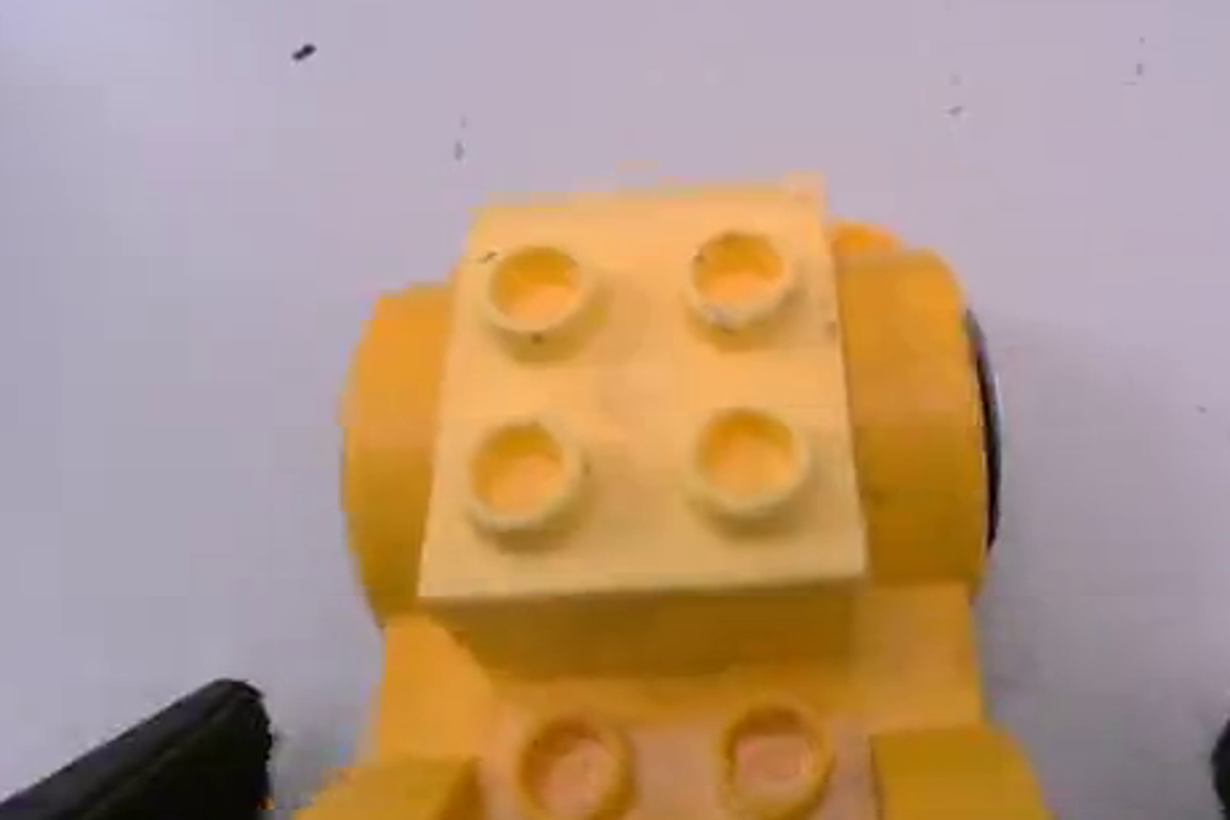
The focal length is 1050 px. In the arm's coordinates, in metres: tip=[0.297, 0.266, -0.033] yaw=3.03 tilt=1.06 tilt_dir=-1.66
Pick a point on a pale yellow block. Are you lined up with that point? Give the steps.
Pale yellow block: at (648, 398)
Where the gripper would land, going straight down: (753, 736)
Offset right in the image ≈ -0.006 m
Offset up in the image ≈ 0.015 m
Image right, in the arm's axes = (cos(yaw), sin(yaw)) = (cos(3.03), sin(3.03)) = (-0.994, 0.111)
Image up, in the arm's axes = (-sin(yaw), cos(yaw)) = (-0.111, -0.994)
Move = offset right × image right + offset up × image up = -0.006 × (-0.994, 0.111) + 0.015 × (-0.111, -0.994) = (0.004, -0.016) m
New position = tip + move = (0.297, 0.266) + (0.004, -0.016) = (0.301, 0.250) m
Length of the move = √(0.004² + (-0.016)²) = 0.016 m
Lined up (within 0.02 m)? 0.016 < 0.02, so yes
